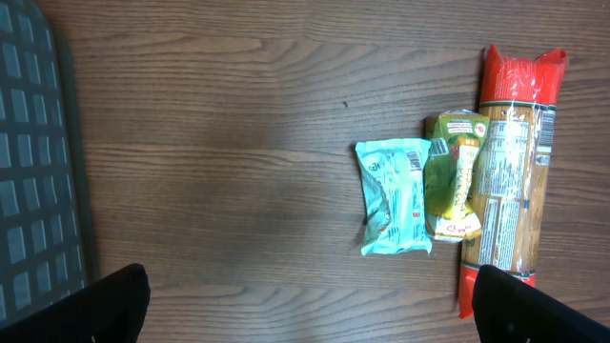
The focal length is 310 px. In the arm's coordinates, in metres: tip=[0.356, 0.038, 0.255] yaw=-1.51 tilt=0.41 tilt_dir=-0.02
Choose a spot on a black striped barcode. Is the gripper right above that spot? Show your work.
Black striped barcode: at (545, 144)
Going straight down, the gripper lands at: (297, 190)
Gap right in the picture ≈ 0.263 m
Gap up in the picture ≈ 0.054 m
Picture right, in the arm's axes = (cos(yaw), sin(yaw)) = (cos(-1.51), sin(-1.51)) = (0.061, -0.998)
Picture up, in the arm's axes = (-sin(yaw), cos(yaw)) = (0.998, 0.061)
Move = gap right * picture right + gap up * picture up = 0.263 * (0.061, -0.998) + 0.054 * (0.998, 0.061) = (0.070, -0.259) m
Goal = tip + move = (0.356, 0.038) + (0.070, -0.259) = (0.426, -0.221) m
Length of the move = sqrt(0.070^2 + (-0.259)^2) = 0.268 m
Lined up (within 0.02 m)? 0.268 >= 0.02, so no
